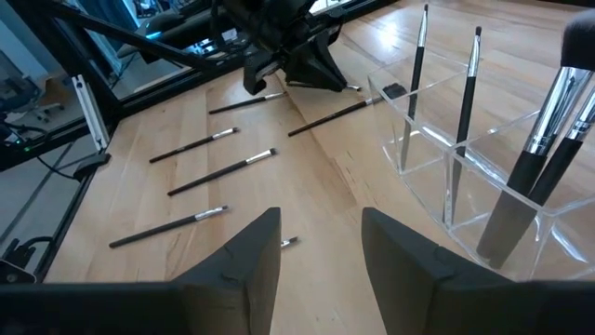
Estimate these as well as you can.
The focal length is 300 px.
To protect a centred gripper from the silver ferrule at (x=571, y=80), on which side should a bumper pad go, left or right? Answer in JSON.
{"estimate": "right"}
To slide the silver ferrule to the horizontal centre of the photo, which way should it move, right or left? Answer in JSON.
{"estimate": "left"}
